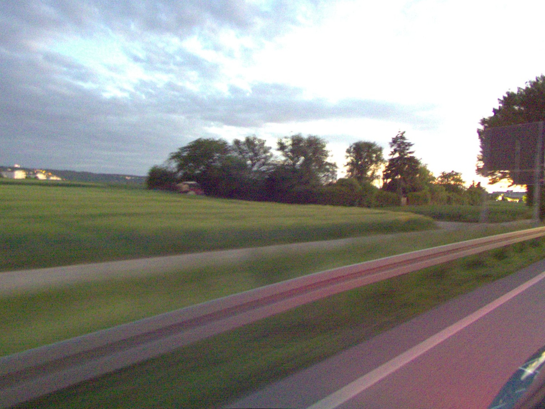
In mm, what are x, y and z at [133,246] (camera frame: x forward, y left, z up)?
(11826, 4952, -1447)

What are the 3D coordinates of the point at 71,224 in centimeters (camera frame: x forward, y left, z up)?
(1393, 851, -79)

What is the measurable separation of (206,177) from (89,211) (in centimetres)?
3509

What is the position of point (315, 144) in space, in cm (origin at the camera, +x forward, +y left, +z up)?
(5011, -626, 849)

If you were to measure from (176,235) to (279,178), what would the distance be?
38208 mm

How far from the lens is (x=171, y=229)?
13620 mm

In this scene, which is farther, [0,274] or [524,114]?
[524,114]

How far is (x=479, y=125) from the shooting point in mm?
32432

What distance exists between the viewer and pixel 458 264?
26.9 ft

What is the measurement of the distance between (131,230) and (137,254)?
2034mm

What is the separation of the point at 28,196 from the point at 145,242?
18.5 metres

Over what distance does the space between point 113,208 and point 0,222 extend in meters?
7.32

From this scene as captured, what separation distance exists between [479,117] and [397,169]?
39.8 m

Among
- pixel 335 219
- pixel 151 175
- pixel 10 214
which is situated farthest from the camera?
pixel 151 175

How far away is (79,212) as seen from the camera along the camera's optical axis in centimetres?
1673

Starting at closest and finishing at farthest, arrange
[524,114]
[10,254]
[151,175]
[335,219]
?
[10,254], [335,219], [524,114], [151,175]

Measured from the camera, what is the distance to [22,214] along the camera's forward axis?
1512 centimetres

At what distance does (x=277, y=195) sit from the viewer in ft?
169

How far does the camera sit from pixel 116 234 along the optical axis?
12.5 meters

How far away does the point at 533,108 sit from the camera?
93.2 ft

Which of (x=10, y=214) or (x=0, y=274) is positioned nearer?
(x=0, y=274)

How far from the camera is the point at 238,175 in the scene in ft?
166

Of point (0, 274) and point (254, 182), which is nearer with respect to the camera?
point (0, 274)
